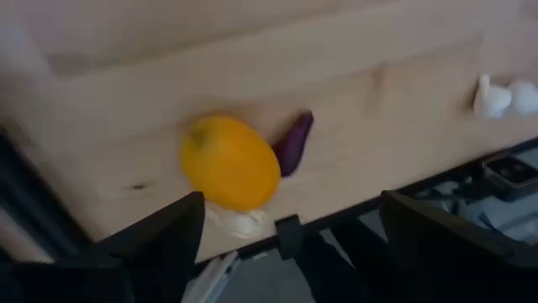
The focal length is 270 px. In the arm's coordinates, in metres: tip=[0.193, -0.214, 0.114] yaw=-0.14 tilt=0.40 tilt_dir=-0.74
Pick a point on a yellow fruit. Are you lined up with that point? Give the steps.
Yellow fruit: pixel (230, 167)
Going straight down, the gripper lands at: (232, 99)
Error right in the picture ≈ -0.015 m
Error up in the picture ≈ -0.023 m
Picture right, in the arm's axes = (cos(yaw), sin(yaw)) = (cos(-0.14), sin(-0.14)) = (0.990, -0.140)
Picture up, in the arm's axes = (-sin(yaw), cos(yaw)) = (0.140, 0.990)
Move = error right × picture right + error up × picture up = -0.015 × (0.990, -0.140) + (-0.023) × (0.140, 0.990) = (-0.018, -0.021) m
New position = tip + move = (0.193, -0.214) + (-0.018, -0.021) = (0.175, -0.235) m
Length of the move = √((-0.018)² + (-0.021)²) = 0.028 m
Lined up (within 0.02 m)? 0.028 ≥ 0.02, so no
